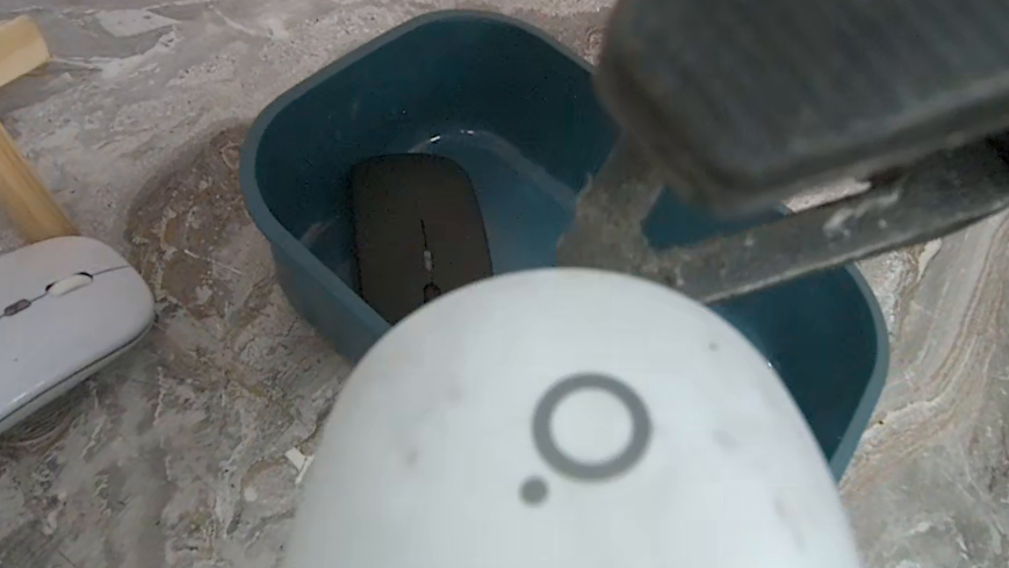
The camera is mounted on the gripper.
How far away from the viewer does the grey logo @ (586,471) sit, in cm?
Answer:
6.9 centimeters.
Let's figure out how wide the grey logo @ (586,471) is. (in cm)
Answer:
1.0 centimeters.
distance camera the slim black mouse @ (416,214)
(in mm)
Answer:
338 millimeters.
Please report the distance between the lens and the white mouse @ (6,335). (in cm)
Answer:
26.6 centimeters.
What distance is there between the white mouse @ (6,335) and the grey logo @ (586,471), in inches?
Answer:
10.8 inches.
